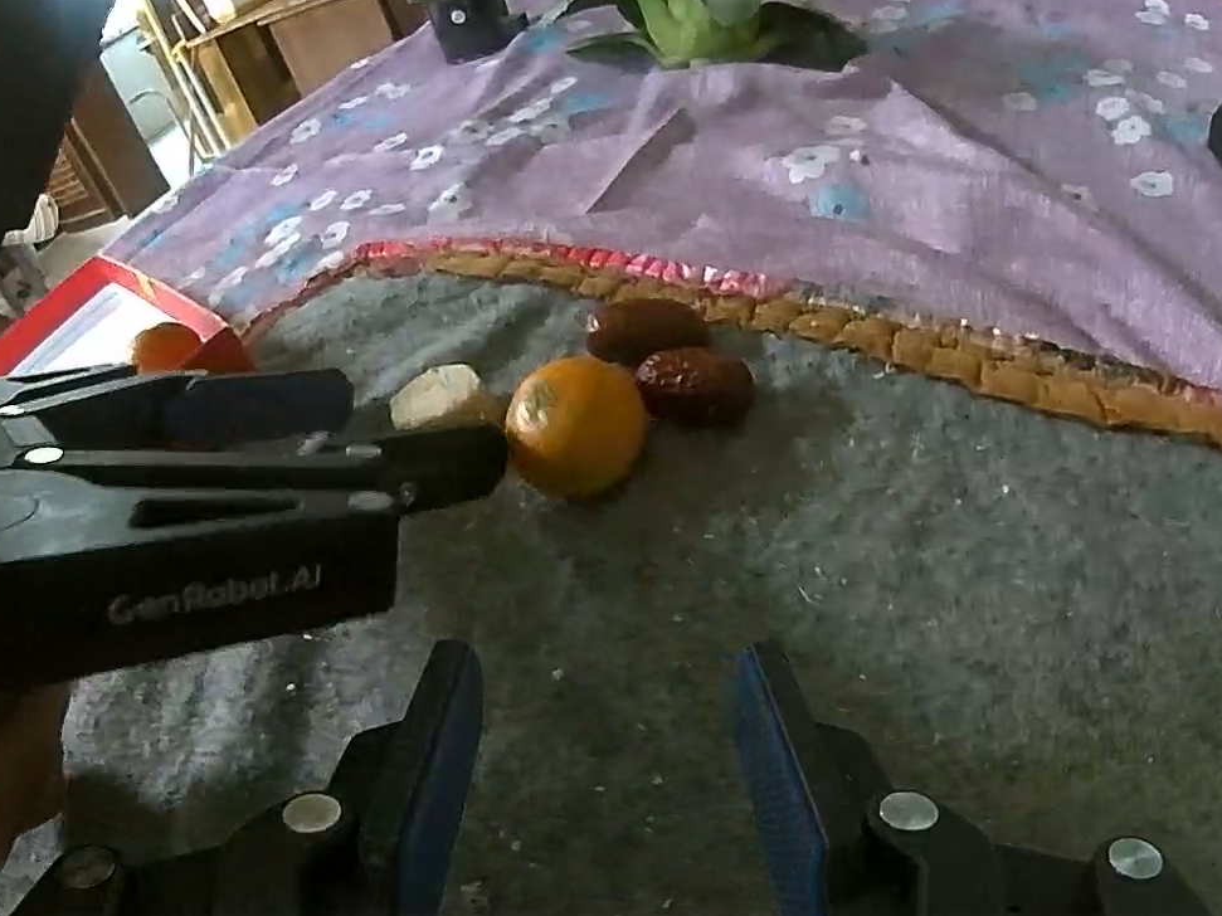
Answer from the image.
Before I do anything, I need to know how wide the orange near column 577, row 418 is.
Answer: 3.2 cm
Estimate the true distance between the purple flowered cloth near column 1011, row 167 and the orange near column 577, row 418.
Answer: 17.3 cm
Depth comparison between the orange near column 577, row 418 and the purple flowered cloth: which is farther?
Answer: the purple flowered cloth
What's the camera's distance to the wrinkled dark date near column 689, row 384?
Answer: 18.3 cm
